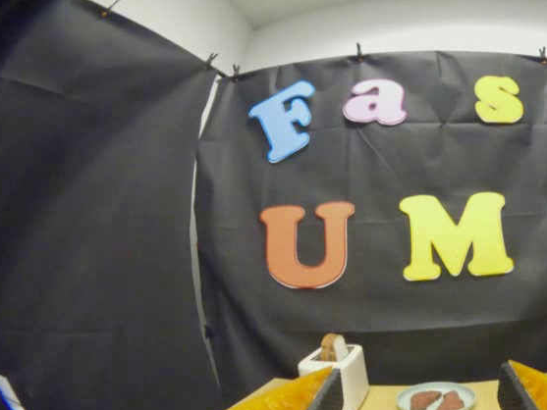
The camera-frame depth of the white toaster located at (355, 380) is 25.6 in.
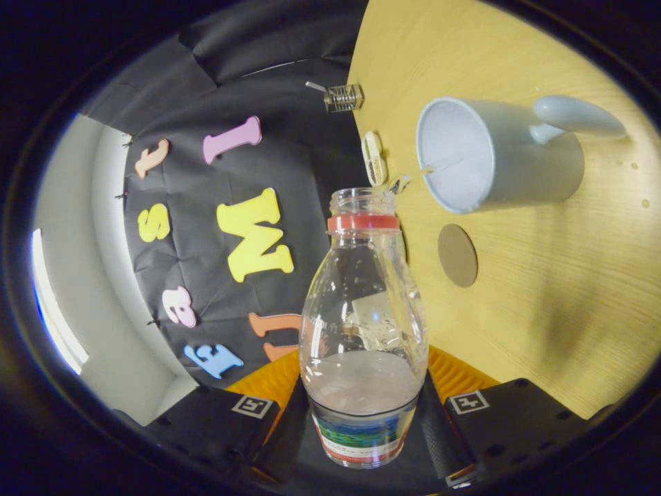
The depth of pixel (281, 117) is 29.6 in.
